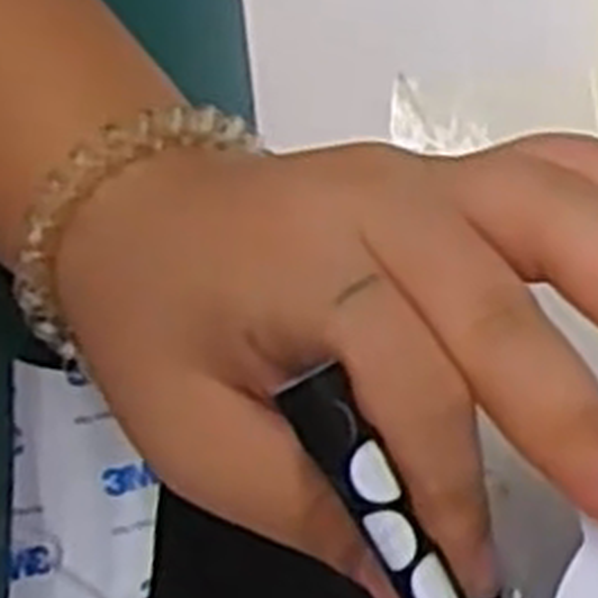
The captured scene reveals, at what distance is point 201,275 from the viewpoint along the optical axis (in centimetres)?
23.5

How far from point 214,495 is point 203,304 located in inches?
1.40

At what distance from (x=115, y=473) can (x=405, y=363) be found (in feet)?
0.44

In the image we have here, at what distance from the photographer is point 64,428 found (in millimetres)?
329

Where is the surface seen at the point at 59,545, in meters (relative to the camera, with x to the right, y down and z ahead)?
(-0.055, 0.057, 0.321)

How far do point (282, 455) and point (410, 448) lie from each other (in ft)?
0.10

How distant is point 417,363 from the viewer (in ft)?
0.69

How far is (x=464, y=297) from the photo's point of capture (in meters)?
0.21

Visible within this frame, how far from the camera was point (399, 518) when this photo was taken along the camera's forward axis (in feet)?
0.67

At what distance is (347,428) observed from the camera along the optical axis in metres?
0.21

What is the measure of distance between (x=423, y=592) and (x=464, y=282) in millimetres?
49

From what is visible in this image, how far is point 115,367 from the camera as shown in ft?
0.82

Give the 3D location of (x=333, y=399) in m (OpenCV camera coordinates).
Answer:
(0.005, 0.015, 0.207)

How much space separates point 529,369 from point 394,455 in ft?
0.08

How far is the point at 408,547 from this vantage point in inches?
8.08

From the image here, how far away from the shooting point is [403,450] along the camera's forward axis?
0.690ft

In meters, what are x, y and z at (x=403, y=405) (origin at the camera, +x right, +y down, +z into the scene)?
(0.016, 0.016, 0.209)
